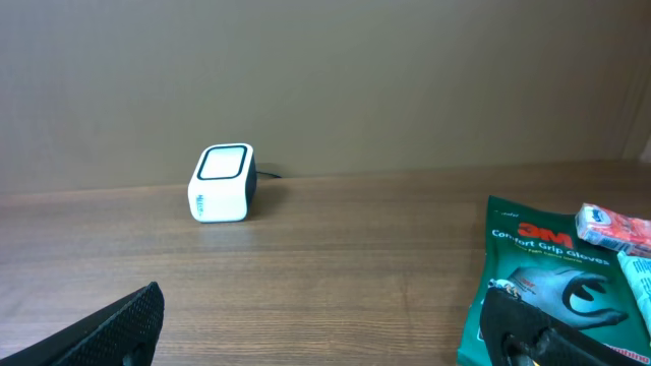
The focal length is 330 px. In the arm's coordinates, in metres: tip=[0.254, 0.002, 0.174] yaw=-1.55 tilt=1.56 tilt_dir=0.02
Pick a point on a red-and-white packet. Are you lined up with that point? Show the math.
Red-and-white packet: pixel (610, 226)
Going straight down, the gripper lands: below the image
Offset right in the image ≈ 0.318 m
Offset up in the image ≈ 0.249 m
Image right, in the arm's axes = (cos(yaw), sin(yaw)) = (cos(-1.55), sin(-1.55)) = (0.021, -1.000)
Image up, in the arm's axes = (-sin(yaw), cos(yaw)) = (1.000, 0.021)
Move = offset right × image right + offset up × image up = 0.318 × (0.021, -1.000) + 0.249 × (1.000, 0.021) = (0.256, -0.313) m
New position = tip + move = (0.254, 0.002) + (0.256, -0.313) = (0.510, -0.311) m
Distance to move = √(0.256² + (-0.313)²) = 0.404 m
Lined up (within 0.02 m)? 0.404 ≥ 0.02, so no
